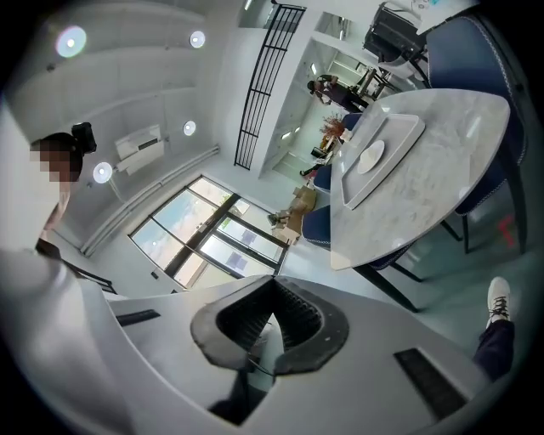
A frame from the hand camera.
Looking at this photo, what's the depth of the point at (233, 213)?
413.7 cm

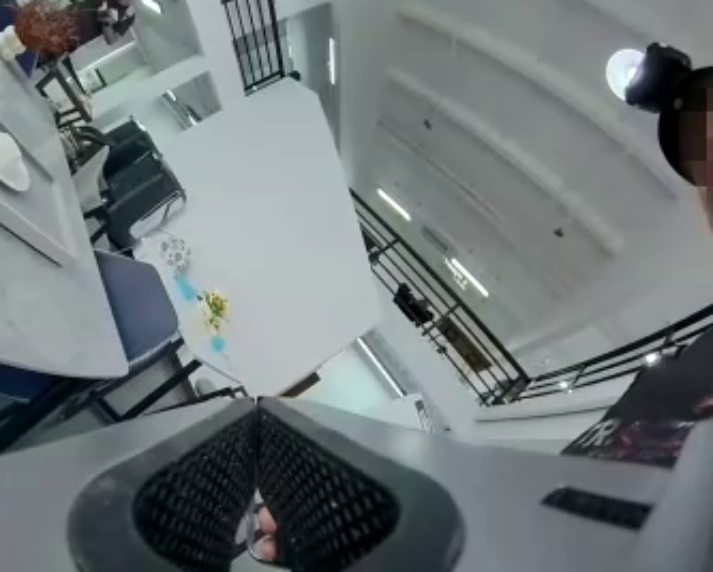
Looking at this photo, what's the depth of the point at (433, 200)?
631.7 cm

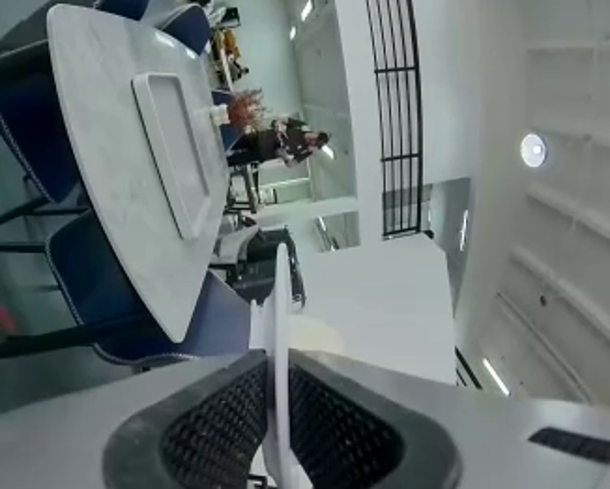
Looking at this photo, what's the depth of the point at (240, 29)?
533.7 cm

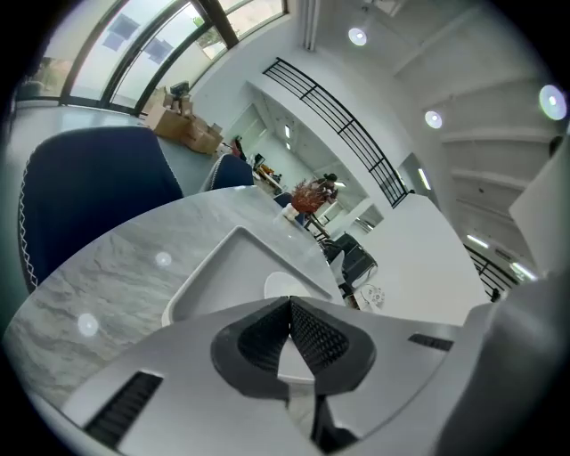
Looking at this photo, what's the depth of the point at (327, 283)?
52.3 cm

